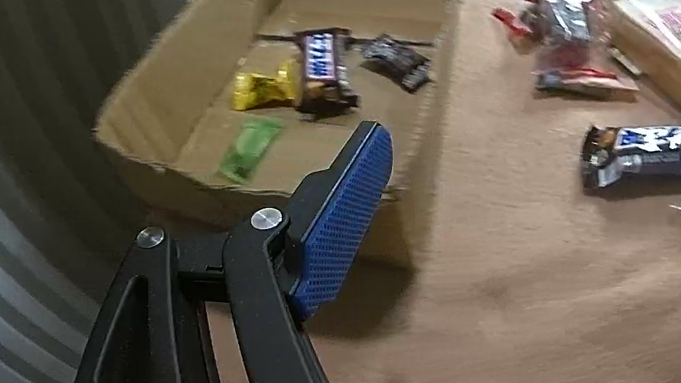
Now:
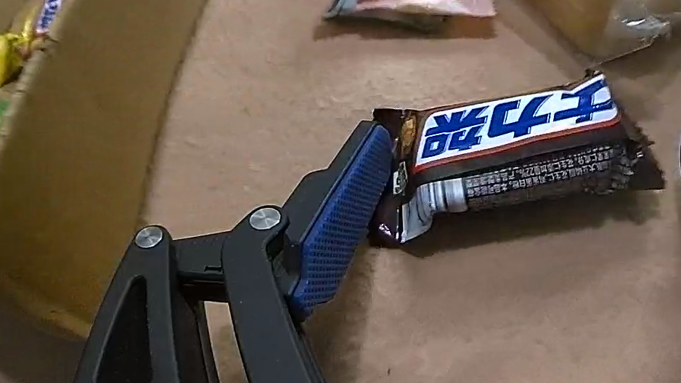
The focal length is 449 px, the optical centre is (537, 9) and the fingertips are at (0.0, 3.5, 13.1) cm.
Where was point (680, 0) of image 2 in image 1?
out of view
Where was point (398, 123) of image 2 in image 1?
[603, 133]
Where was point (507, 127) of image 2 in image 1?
[660, 137]
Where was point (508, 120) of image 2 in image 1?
[660, 135]
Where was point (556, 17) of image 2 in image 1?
[670, 91]
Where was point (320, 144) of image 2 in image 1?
[550, 150]
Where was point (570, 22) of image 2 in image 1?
[678, 93]
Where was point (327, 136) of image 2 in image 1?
[556, 147]
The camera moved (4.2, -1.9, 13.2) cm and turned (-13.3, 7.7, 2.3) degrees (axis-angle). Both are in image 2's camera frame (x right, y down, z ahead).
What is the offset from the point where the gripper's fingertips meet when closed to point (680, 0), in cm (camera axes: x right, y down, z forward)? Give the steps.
Same point in image 1: out of view, so can't triangulate
Estimated depth: about 15.2 cm
Right of the camera: about 5.0 cm
Down from the camera: about -0.3 cm
Offset = (right, down, depth) - fingertips = (5.0, -0.3, 15.2) - (0.0, 3.5, 13.1) = (5.0, -3.8, 2.1) cm
Between the fingers? no
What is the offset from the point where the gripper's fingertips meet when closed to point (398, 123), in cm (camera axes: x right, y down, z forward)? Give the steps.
Same point in image 1: (603, 133)
Lens distortion: too large to triangulate
Estimated depth: about 11.7 cm
Right of the camera: about -3.8 cm
Down from the camera: about 3.2 cm
Offset = (right, down, depth) - fingertips = (-3.8, 3.2, 11.7) - (0.0, 3.5, 13.1) = (-3.8, -0.3, -1.4) cm
Between the fingers? maybe
